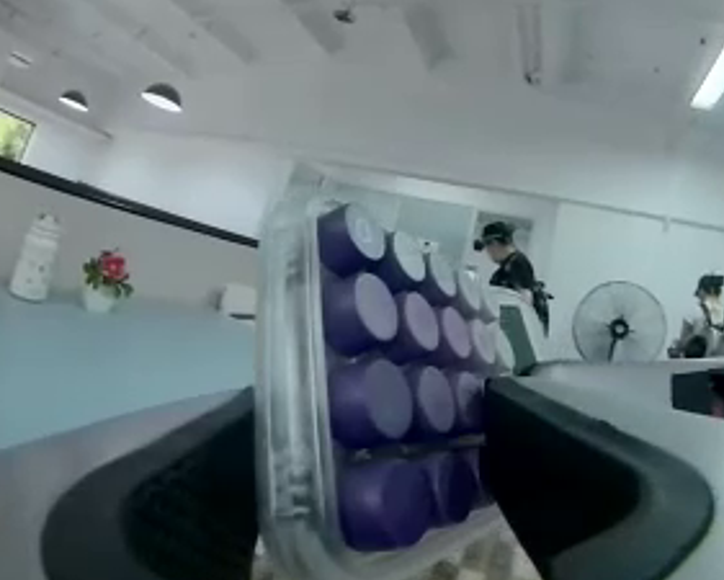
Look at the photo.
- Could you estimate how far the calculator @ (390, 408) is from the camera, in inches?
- The range from the camera to the calculator @ (390, 408) is 4.1 in.
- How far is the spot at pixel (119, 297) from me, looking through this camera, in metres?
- From the viewpoint of this photo, the spot at pixel (119, 297) is 0.832 m away.
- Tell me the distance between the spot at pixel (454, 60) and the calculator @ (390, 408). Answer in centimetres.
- Taking depth into account, the spot at pixel (454, 60) and the calculator @ (390, 408) are 479.2 cm apart.
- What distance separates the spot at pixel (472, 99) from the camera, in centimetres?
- The estimated depth of the spot at pixel (472, 99) from the camera is 384.9 cm.
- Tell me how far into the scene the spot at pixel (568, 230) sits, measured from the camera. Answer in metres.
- The spot at pixel (568, 230) is at a depth of 3.464 m.
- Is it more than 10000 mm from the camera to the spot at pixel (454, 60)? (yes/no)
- no
